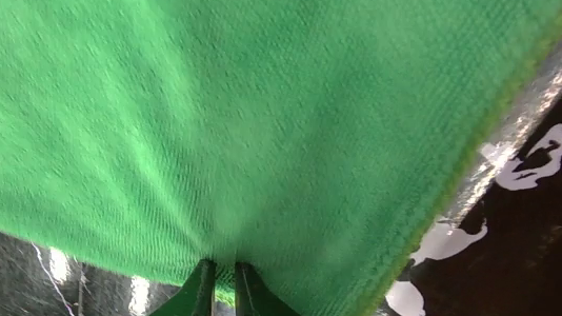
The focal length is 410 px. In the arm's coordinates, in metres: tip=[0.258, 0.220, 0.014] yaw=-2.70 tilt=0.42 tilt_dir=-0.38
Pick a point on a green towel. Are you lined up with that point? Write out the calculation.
Green towel: pixel (144, 117)
Where the gripper would land: (224, 269)
Offset right in the image ≈ -0.021 m
Offset up in the image ≈ 0.056 m
Image right, in the arm's axes = (cos(yaw), sin(yaw)) = (cos(-2.70), sin(-2.70)) = (-0.904, -0.427)
Image up, in the arm's axes = (-sin(yaw), cos(yaw)) = (0.427, -0.904)
Move = offset right × image right + offset up × image up = -0.021 × (-0.904, -0.427) + 0.056 × (0.427, -0.904) = (0.043, -0.042) m
Goal = tip + move = (0.258, 0.220) + (0.043, -0.042) = (0.301, 0.178) m
Distance to move = √(0.043² + (-0.042)²) = 0.060 m
Lined up (within 0.02 m)? 0.060 ≥ 0.02, so no
